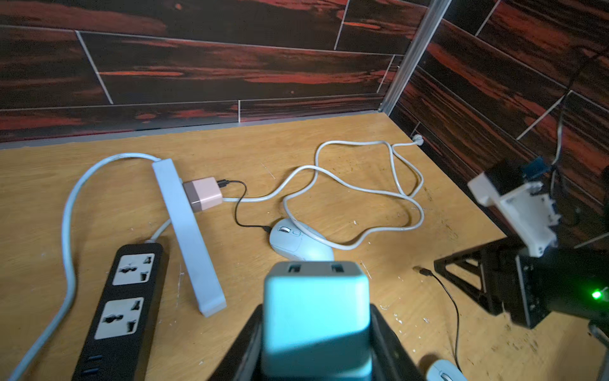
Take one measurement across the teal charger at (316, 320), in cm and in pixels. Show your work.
True size ≈ 3.6 cm
Edges: (263, 320), (369, 320)
Size in the image = 369 − 263 = 106 px
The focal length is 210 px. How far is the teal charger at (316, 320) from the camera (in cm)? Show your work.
Depth = focal length × true size / size in the image = 210 × 3.6 / 106 = 7.1 cm
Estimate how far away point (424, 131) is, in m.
0.65
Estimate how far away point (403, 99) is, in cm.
67.9
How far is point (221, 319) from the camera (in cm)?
27.0
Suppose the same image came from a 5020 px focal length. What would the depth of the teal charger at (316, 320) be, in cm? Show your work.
Depth = focal length × true size / size in the image = 5020 × 3.6 / 106 = 170.5 cm
